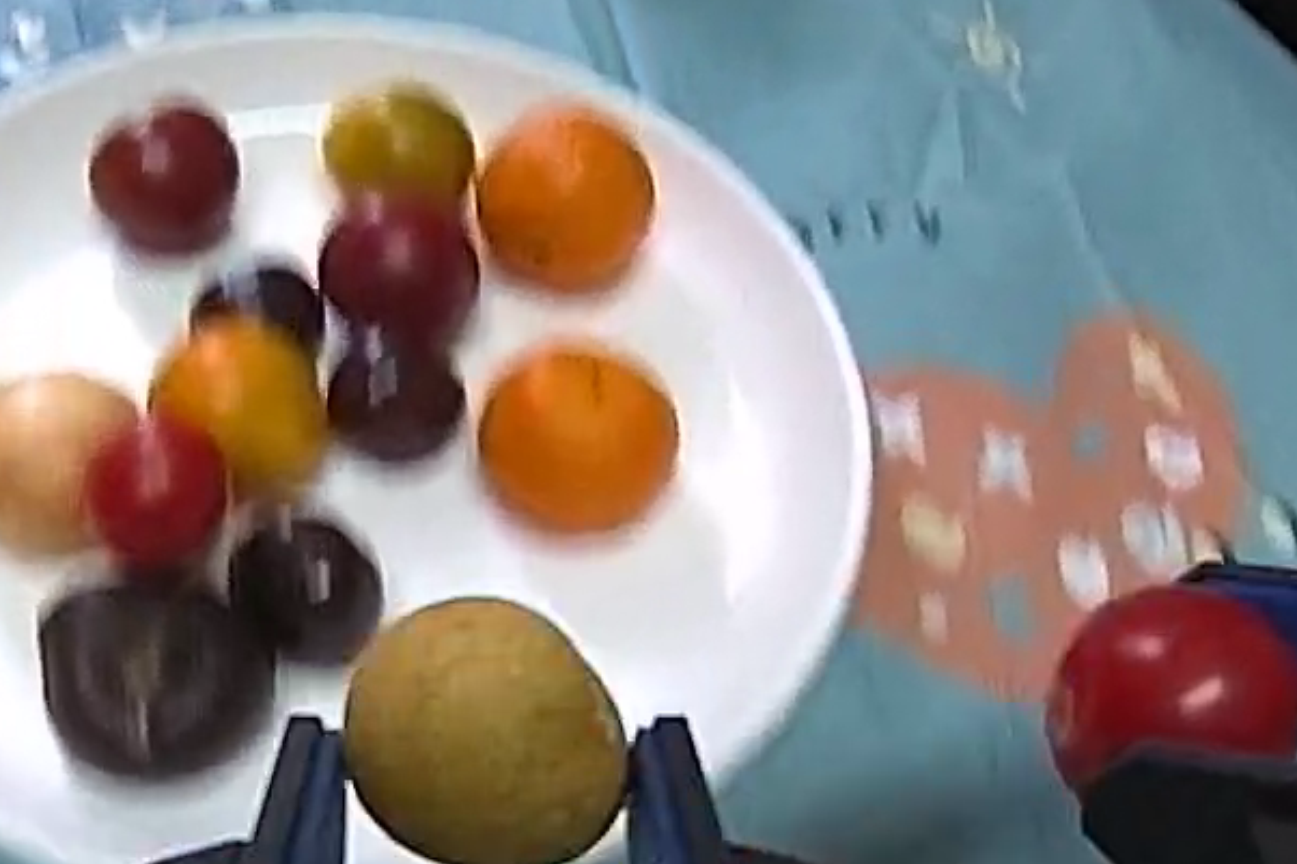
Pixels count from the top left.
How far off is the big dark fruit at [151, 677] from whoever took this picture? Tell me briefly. Approximately 24.7 centimeters.
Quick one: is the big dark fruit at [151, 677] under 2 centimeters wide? no
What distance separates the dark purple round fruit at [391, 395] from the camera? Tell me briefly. Roughly 29.8 centimeters from the viewpoint.
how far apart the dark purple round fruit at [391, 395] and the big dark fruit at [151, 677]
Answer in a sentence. The distance is about 8.7 centimeters.
